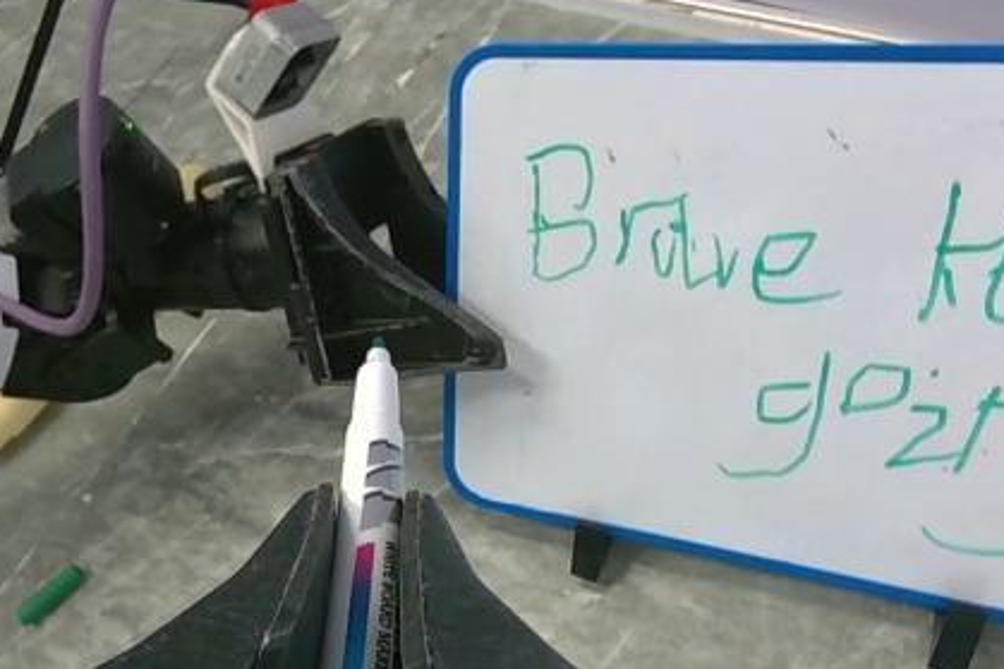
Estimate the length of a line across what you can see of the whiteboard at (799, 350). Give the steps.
Real size ~ 21.0 cm
Endpoints: (799, 46), (799, 571)
Size in the image = 571 - 46 = 525 px
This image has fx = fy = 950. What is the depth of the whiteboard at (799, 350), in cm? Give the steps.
Depth = focal length * real size / size in the image = 950 * 21.0 / 525 = 38.0 cm
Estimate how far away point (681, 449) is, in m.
0.406
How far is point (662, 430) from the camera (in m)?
0.407
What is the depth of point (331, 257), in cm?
40.7
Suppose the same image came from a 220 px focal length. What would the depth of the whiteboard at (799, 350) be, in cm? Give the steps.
Depth = focal length * real size / size in the image = 220 * 21.0 / 525 = 8.8 cm
